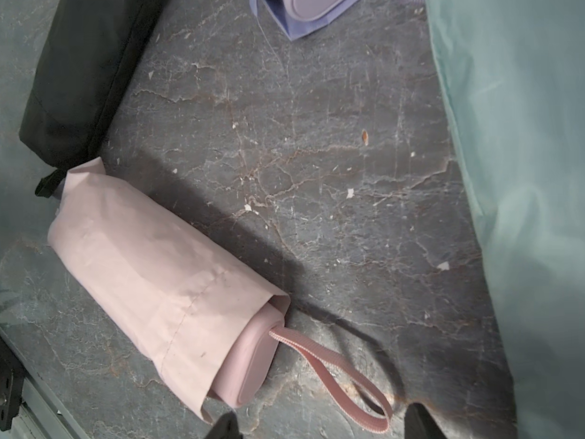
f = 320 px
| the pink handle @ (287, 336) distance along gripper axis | 5.0 cm |
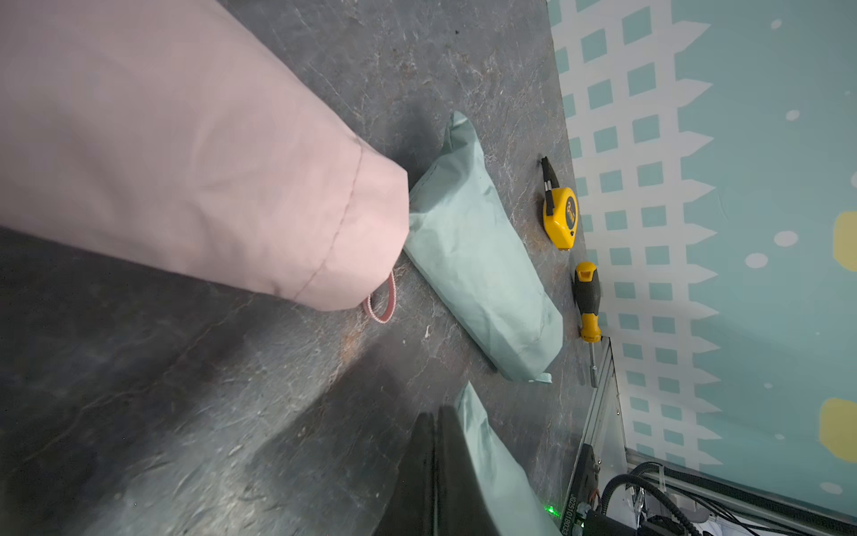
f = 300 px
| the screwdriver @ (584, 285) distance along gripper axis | 28.4 cm |
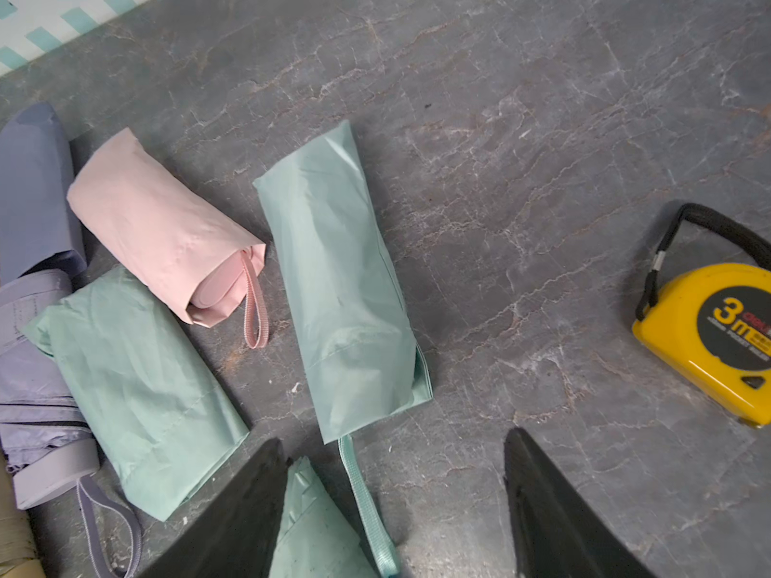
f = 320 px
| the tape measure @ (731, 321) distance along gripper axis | 6.2 cm |
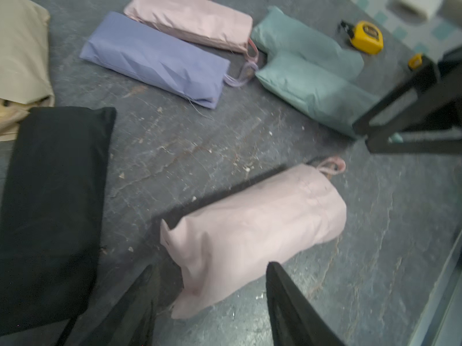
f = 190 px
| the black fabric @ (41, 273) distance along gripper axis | 2.0 cm |
